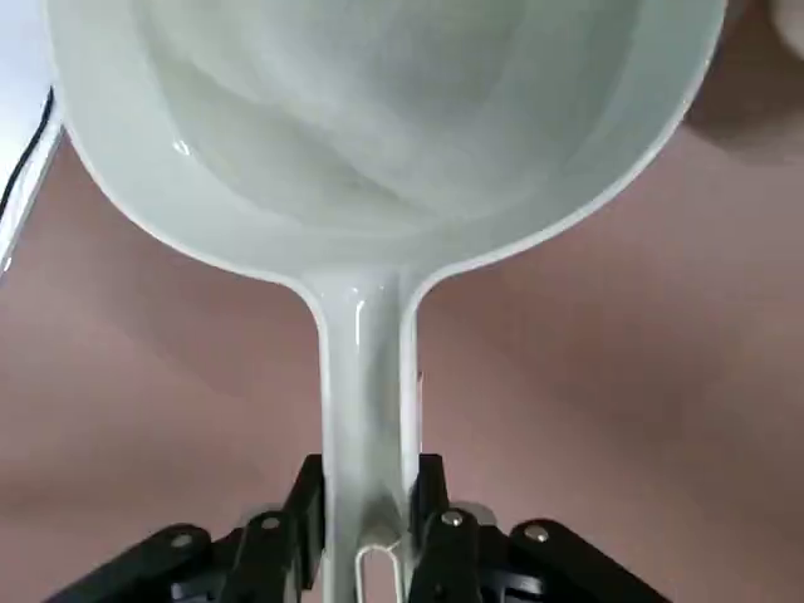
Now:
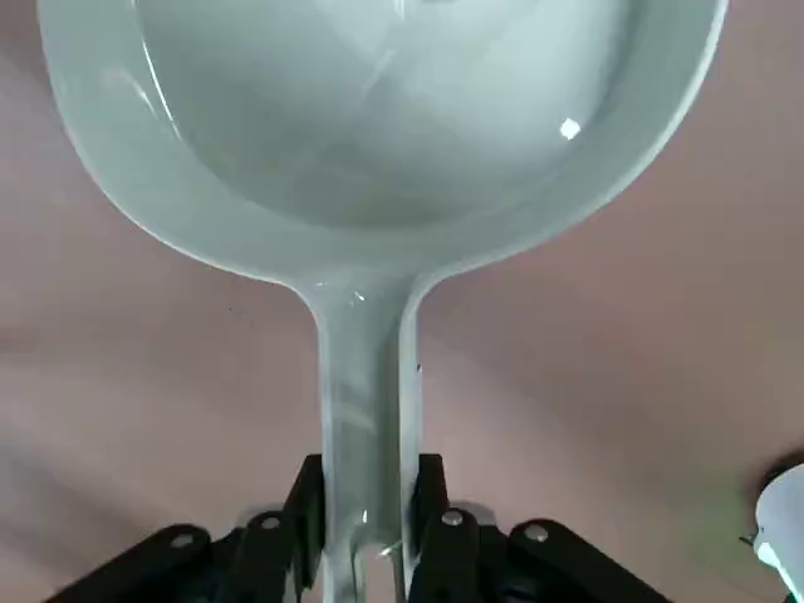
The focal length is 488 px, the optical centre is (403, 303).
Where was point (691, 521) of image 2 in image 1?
out of view
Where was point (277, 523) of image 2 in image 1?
on the gripper
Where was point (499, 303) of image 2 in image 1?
[748, 406]
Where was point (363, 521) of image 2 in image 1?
moved
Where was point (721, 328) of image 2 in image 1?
out of view
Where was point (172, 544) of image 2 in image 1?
on the gripper
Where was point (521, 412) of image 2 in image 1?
[778, 552]
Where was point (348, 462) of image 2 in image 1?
moved
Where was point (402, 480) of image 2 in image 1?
moved
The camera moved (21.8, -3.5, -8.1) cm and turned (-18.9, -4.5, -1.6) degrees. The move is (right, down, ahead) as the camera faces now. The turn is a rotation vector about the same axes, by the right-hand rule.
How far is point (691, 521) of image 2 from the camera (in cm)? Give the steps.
In image 1: out of view, so can't triangulate
Depth: about 52.6 cm
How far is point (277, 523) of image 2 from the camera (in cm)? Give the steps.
In image 1: it moves with the camera, so can't triangulate
Depth: about 10.9 cm
